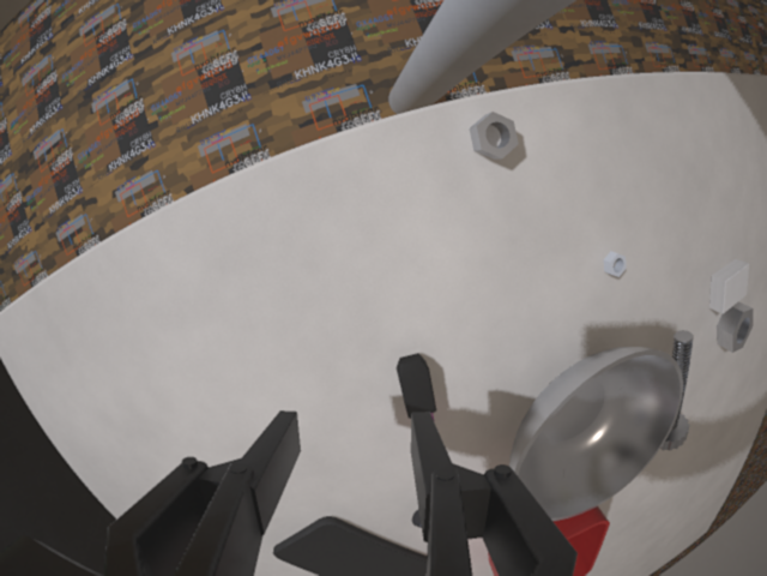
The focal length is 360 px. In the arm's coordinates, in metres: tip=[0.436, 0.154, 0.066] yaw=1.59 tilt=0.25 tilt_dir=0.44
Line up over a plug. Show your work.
Plug: at (416, 384)
Where the gripper would land: (350, 361)
Offset right in the picture ≈ 0.033 m
Offset up in the picture ≈ -0.010 m
Picture right, in the arm's axes = (cos(yaw), sin(yaw)) = (cos(1.59), sin(1.59)) = (-0.019, 1.000)
Picture up, in the arm's axes = (-sin(yaw), cos(yaw)) = (-1.000, -0.019)
Move = offset right × picture right + offset up × picture up = 0.033 × (-0.019, 1.000) + (-0.010) × (-1.000, -0.019) = (0.009, 0.033) m
New position = tip + move = (0.436, 0.154) + (0.009, 0.033) = (0.445, 0.187) m
Distance to move = √(0.009² + 0.033²) = 0.034 m
Lined up already (within 0.02 m)? 0.034 ≥ 0.02, so no
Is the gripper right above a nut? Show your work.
Nut: at (503, 131)
Where the gripper would land: (350, 361)
Offset right in the picture ≈ 0.075 m
Offset up in the picture ≈ 0.115 m
Picture right, in the arm's axes = (cos(yaw), sin(yaw)) = (cos(1.59), sin(1.59)) = (-0.019, 1.000)
Picture up, in the arm's axes = (-sin(yaw), cos(yaw)) = (-1.000, -0.019)
Move = offset right × picture right + offset up × picture up = 0.075 × (-0.019, 1.000) + 0.115 × (-1.000, -0.019) = (-0.116, 0.073) m
New position = tip + move = (0.436, 0.154) + (-0.116, 0.073) = (0.320, 0.227) m
Distance to move = √((-0.116)² + 0.073²) = 0.137 m
Lined up (within 0.02 m)? 0.137 ≥ 0.02, so no
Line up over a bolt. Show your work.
Bolt: at (683, 360)
Where the gripper would land: (350, 361)
Offset right in the picture ≈ 0.227 m
Offset up in the picture ≈ -0.016 m
Picture right, in the arm's axes = (cos(yaw), sin(yaw)) = (cos(1.59), sin(1.59)) = (-0.019, 1.000)
Picture up, in the arm's axes = (-sin(yaw), cos(yaw)) = (-1.000, -0.019)
Move = offset right × picture right + offset up × picture up = 0.227 × (-0.019, 1.000) + (-0.016) × (-1.000, -0.019) = (0.012, 0.227) m
New position = tip + move = (0.436, 0.154) + (0.012, 0.227) = (0.448, 0.381) m
Distance to move = √(0.012² + 0.227²) = 0.227 m
Lined up already (within 0.02 m)? 0.227 ≥ 0.02, so no
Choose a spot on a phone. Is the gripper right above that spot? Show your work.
Phone: at (348, 552)
Where the gripper would land: (350, 361)
Offset right in the picture ≈ -0.013 m
Offset up in the picture ≈ -0.171 m
Picture right, in the arm's axes = (cos(yaw), sin(yaw)) = (cos(1.59), sin(1.59)) = (-0.019, 1.000)
Picture up, in the arm's axes = (-sin(yaw), cos(yaw)) = (-1.000, -0.019)
Move = offset right × picture right + offset up × picture up = -0.013 × (-0.019, 1.000) + (-0.171) × (-1.000, -0.019) = (0.171, -0.010) m
New position = tip + move = (0.436, 0.154) + (0.171, -0.010) = (0.607, 0.144) m
Distance to move = √(0.171² + (-0.010)²) = 0.171 m
Lined up (within 0.02 m)? 0.171 ≥ 0.02, so no
